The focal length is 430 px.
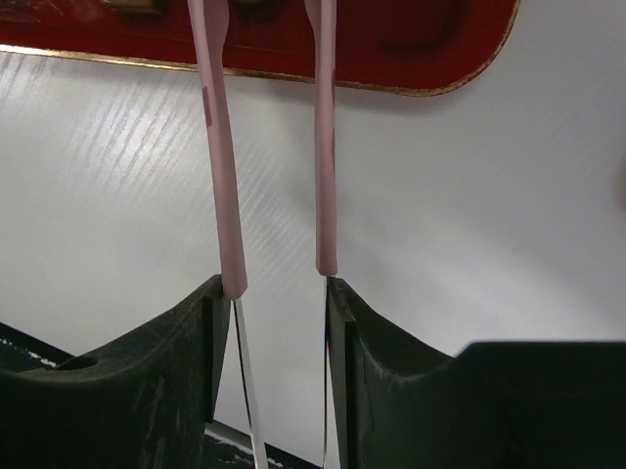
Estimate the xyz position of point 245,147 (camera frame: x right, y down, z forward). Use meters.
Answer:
(-0.031, -0.039, 0.189)

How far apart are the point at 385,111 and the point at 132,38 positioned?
0.11m

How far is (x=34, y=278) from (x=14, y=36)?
121mm

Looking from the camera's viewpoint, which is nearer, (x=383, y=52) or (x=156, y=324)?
(x=156, y=324)

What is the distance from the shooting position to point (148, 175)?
0.631ft

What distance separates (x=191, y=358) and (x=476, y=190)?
165mm

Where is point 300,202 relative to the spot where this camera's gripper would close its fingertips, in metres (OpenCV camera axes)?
(0.006, -0.033, 0.056)

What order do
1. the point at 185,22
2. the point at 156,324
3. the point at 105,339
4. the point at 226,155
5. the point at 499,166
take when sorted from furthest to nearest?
the point at 105,339 → the point at 499,166 → the point at 185,22 → the point at 226,155 → the point at 156,324

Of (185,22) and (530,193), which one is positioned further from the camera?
(530,193)

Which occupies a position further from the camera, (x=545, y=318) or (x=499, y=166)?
(x=545, y=318)

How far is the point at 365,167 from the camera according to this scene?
0.652ft

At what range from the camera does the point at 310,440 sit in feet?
0.95

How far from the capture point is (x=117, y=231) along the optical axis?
0.20 metres

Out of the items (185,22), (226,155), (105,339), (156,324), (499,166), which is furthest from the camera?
(105,339)

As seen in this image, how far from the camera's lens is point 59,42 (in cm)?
15.3

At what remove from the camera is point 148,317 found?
0.757 feet

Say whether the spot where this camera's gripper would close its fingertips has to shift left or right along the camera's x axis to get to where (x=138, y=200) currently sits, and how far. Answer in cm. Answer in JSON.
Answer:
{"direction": "left", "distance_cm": 7.1}

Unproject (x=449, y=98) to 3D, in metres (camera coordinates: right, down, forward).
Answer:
(0.059, -0.059, 0.186)

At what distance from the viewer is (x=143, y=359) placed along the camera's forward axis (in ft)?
0.25

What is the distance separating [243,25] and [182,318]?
0.385 ft

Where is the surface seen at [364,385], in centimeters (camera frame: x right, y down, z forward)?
(0.8, 2.3, 6.5)

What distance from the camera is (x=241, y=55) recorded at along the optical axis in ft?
0.54

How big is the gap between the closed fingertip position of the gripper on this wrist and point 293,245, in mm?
68

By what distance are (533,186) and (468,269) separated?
0.05m

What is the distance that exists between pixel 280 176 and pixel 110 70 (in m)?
0.08

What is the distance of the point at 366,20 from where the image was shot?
0.17m

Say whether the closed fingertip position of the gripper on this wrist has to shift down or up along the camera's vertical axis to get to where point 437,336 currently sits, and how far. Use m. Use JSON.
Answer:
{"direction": "down", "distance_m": 0.042}
